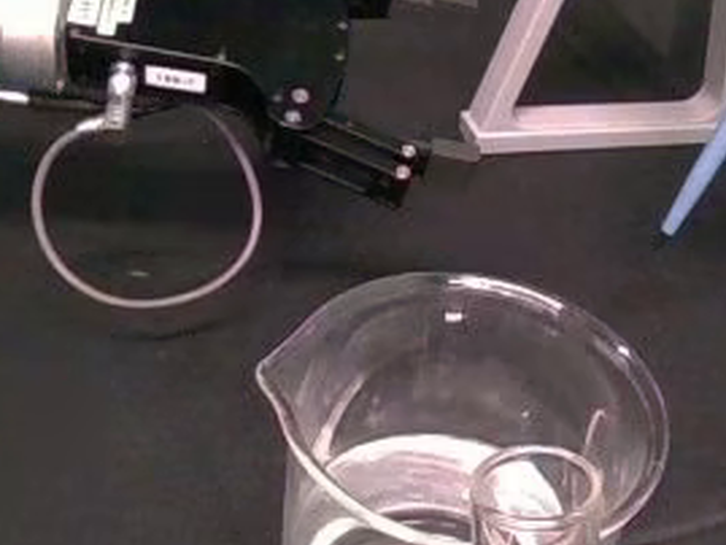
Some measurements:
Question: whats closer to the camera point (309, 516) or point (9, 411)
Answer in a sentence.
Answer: Weighing point (309, 516) against point (9, 411) for camera distance, the nearer is point (309, 516).

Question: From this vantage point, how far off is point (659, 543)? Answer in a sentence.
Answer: The camera sees point (659, 543) at a depth of 38 centimetres.

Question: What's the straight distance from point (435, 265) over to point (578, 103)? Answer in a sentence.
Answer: From point (435, 265) to point (578, 103) it is 19 centimetres.

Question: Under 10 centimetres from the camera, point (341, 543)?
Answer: no

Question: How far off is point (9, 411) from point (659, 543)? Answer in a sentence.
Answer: Point (659, 543) and point (9, 411) sit about 24 centimetres from each other.

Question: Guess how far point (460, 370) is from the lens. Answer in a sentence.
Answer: Point (460, 370) sits 30 centimetres from the camera.

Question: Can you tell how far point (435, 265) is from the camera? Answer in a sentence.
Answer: Point (435, 265) has a depth from the camera of 49 centimetres.

